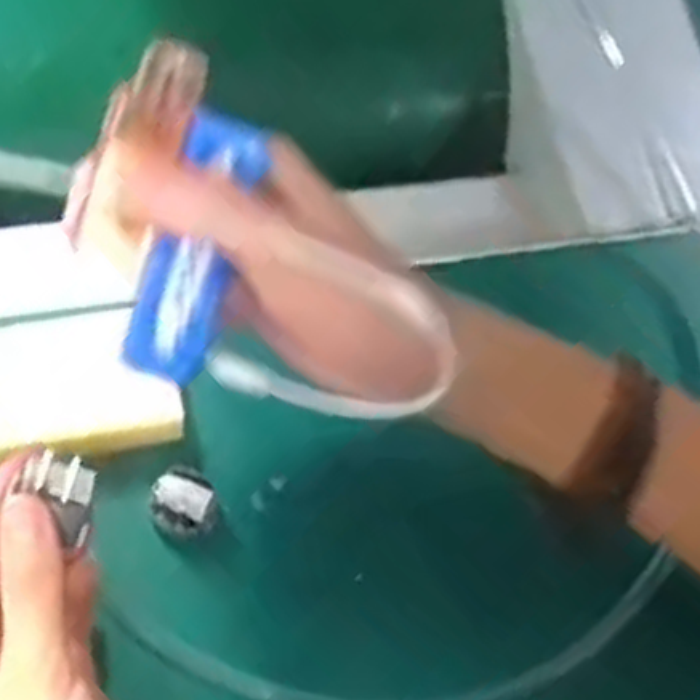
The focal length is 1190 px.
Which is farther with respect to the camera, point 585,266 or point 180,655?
point 585,266

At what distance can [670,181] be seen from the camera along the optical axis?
0.560 meters

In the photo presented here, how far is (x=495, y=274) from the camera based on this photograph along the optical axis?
1.803 ft

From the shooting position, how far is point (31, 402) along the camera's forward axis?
1.484 feet

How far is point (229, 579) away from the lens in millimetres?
462

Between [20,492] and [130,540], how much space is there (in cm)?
12.9

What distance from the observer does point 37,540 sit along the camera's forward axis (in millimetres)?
333

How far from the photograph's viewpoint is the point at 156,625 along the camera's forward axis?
44.7cm

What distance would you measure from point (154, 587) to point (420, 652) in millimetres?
105

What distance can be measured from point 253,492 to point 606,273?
18.6 cm

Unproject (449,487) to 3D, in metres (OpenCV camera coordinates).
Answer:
(0.039, 0.056, 0.486)

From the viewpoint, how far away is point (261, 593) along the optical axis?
462mm

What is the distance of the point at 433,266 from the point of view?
54.3cm

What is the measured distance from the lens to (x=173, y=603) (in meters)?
0.452

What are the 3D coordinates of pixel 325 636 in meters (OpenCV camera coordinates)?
(-0.009, 0.111, 0.457)

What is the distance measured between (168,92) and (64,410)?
146 mm

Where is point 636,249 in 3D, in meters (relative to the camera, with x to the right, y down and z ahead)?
(0.122, -0.041, 0.549)

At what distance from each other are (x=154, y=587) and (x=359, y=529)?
3.39 inches

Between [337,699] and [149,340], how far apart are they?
0.553 feet
